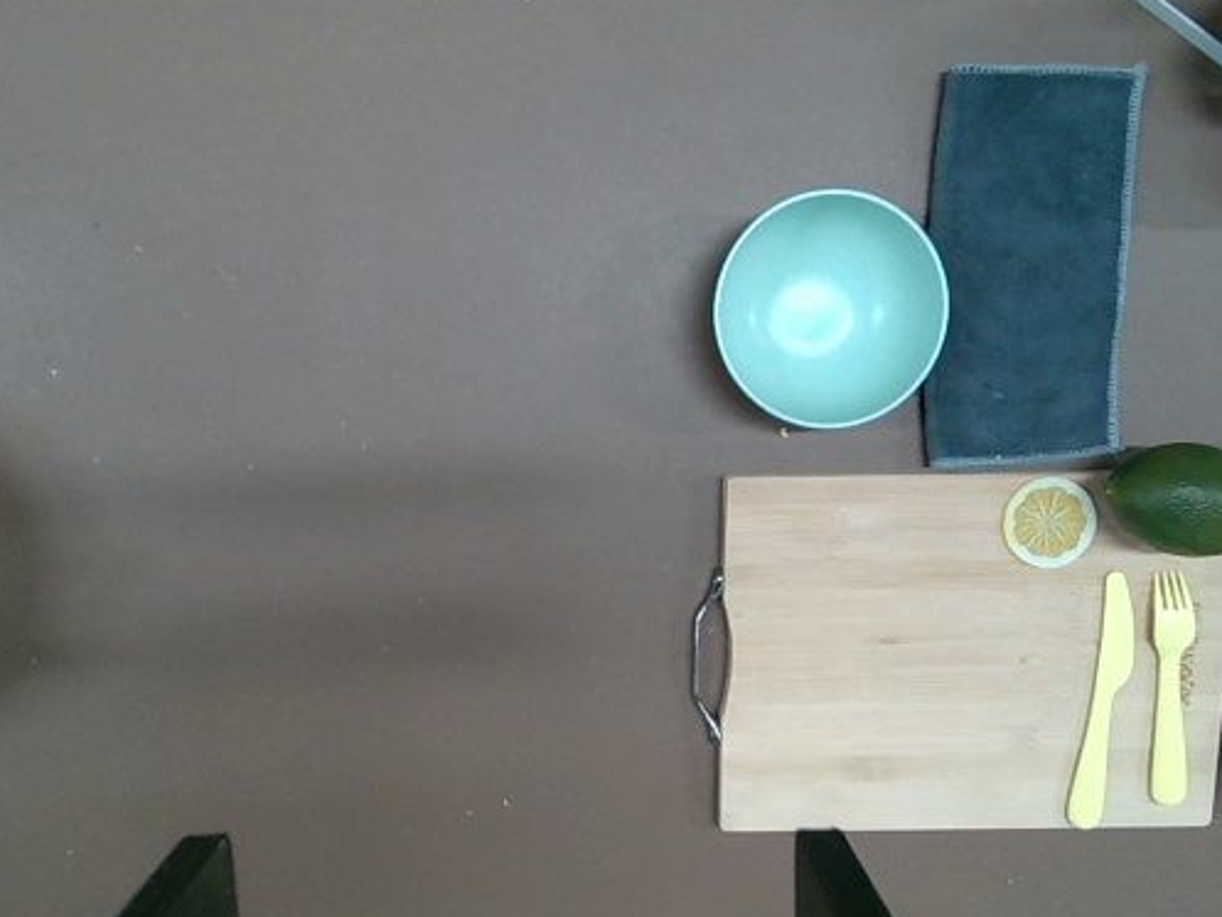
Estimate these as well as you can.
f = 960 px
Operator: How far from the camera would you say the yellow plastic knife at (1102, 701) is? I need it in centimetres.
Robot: 61.4 centimetres.
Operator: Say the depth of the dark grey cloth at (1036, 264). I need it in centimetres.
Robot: 58.0 centimetres.
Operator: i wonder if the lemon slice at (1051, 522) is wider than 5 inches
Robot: No.
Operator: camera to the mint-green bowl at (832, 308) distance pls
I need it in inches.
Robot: 22.6 inches.
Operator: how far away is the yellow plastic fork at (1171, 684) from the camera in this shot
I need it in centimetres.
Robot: 61.2 centimetres.
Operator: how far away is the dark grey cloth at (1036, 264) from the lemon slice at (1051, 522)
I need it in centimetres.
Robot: 16.0 centimetres.
